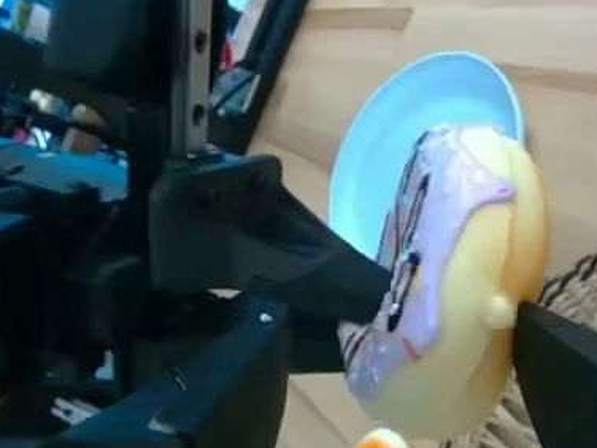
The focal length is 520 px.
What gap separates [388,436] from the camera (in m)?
0.338

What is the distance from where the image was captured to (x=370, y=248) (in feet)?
1.364

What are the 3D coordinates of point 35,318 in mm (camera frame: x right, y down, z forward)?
(-71, 26, 149)

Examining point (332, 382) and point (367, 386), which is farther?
point (332, 382)

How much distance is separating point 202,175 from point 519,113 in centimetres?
25.5

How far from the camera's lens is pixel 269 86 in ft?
2.073

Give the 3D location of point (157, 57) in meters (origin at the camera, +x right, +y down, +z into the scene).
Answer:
(-0.037, -0.044, 0.145)

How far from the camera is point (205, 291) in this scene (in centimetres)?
15.6

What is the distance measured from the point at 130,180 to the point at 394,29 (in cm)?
38.7

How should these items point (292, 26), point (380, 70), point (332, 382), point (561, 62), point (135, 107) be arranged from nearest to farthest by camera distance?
point (135, 107) < point (561, 62) < point (332, 382) < point (380, 70) < point (292, 26)

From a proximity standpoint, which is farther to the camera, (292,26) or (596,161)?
(292,26)

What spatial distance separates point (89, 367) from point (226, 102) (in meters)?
0.532

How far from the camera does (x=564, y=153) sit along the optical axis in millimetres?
301

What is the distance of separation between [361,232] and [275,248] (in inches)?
11.94

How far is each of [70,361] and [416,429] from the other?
0.326 ft

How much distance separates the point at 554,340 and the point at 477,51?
350 mm

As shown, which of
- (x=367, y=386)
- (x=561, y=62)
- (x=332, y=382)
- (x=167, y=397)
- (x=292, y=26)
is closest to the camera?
(x=167, y=397)

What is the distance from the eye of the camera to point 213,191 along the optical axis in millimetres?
146

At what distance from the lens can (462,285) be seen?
0.099 m

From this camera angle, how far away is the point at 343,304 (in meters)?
0.127

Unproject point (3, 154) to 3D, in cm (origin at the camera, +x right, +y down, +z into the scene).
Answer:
(-8.6, -2.0, 16.4)

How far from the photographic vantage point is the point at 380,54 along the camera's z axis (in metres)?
0.481

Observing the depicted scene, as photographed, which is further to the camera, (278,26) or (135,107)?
(278,26)
